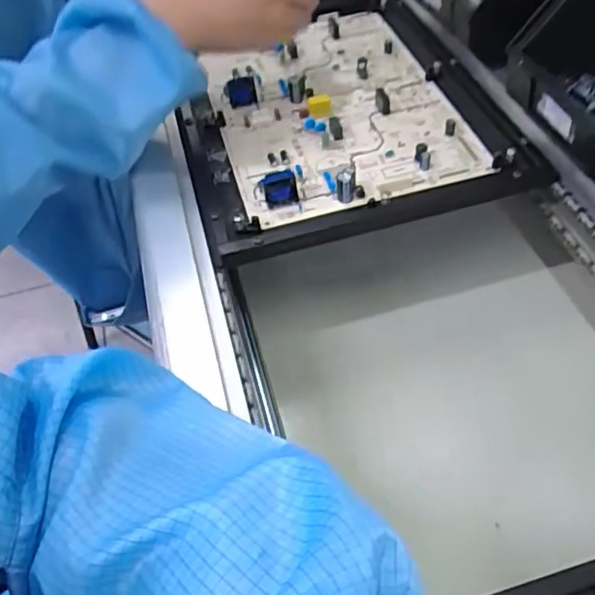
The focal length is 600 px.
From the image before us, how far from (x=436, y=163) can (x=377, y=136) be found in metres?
0.060

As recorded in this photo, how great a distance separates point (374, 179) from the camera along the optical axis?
1.533ft

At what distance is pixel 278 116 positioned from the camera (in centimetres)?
52.6

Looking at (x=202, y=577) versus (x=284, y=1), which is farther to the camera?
(x=284, y=1)

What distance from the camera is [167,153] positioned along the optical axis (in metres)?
0.498

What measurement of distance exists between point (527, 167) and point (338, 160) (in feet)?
0.477

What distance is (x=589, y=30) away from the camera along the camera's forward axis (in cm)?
43.4

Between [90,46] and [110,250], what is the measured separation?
14.61 inches

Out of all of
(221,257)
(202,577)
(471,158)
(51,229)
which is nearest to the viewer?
(202,577)

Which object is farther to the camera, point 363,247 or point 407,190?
point 363,247

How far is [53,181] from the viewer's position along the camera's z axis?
1.500 ft

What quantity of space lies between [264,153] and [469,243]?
189 millimetres

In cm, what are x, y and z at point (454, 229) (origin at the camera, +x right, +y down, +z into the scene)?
(13.1, -5.6, 49.6)

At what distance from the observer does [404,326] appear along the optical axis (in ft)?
1.673

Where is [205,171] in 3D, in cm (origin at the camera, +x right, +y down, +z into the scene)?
(-7.7, -10.5, 50.0)

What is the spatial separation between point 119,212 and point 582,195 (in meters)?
0.512

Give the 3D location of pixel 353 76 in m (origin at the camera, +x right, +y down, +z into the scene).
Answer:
(0.053, -0.206, 0.559)

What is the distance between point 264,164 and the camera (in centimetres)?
49.3

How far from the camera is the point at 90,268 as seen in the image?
0.788 m

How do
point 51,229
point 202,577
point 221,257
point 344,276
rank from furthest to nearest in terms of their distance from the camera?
point 51,229 → point 344,276 → point 221,257 → point 202,577

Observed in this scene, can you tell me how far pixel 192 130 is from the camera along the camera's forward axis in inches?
20.70

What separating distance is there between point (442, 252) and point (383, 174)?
9.0 centimetres

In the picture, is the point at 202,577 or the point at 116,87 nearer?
the point at 202,577
